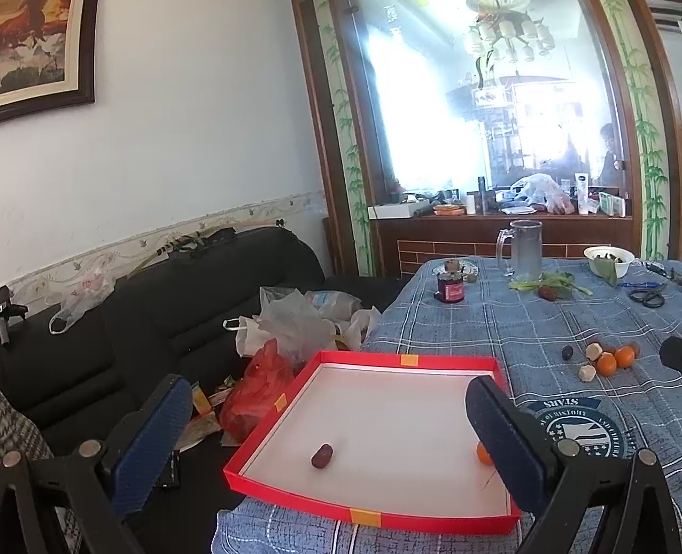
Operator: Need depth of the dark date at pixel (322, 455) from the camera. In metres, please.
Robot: approximately 0.287 metres
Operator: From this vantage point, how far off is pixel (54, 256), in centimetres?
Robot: approximately 83.6 centimetres
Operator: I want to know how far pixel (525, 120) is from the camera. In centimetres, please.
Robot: approximately 113.9 centimetres
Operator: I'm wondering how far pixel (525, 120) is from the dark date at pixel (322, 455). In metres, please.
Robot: approximately 1.447 metres
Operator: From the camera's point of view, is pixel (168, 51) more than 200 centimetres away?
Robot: no
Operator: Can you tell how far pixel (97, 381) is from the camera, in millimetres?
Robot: approximately 735 millimetres
